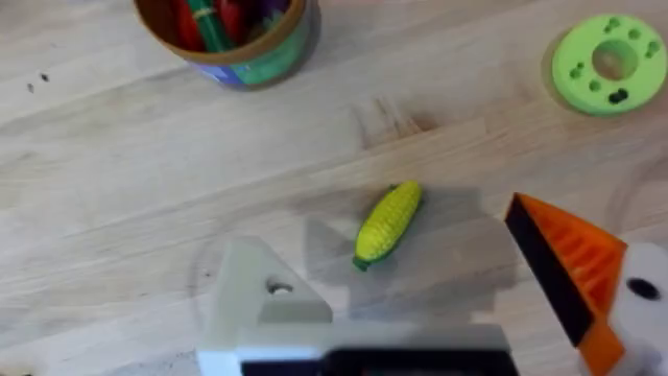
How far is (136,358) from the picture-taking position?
36.6 centimetres

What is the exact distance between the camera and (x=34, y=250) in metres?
0.386

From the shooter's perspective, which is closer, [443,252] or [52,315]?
[443,252]

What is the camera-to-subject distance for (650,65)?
325 mm

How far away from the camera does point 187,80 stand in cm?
38.7

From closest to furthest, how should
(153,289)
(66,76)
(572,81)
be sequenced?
(572,81) → (153,289) → (66,76)

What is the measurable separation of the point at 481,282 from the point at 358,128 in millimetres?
180

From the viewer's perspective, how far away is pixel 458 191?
0.349 m

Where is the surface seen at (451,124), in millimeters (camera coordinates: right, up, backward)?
(113, 63, -356)

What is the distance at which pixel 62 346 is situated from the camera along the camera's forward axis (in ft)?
1.229

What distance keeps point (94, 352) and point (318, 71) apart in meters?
0.352

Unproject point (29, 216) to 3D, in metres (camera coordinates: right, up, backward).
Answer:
(-0.309, -0.026, -0.390)

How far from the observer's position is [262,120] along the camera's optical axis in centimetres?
37.5

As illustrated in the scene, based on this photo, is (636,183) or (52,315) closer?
(636,183)

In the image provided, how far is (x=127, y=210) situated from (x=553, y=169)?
1.337ft

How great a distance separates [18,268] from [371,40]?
1.388ft

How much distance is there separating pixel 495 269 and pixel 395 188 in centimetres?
11.5

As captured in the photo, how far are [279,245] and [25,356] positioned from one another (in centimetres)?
27.8

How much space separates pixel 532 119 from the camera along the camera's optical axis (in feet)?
1.145

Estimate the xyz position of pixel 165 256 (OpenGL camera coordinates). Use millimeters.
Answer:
(-162, -63, -372)

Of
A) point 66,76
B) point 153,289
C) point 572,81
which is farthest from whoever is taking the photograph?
point 66,76

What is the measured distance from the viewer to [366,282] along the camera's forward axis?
0.350 meters

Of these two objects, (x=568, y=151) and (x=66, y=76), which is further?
(x=66, y=76)
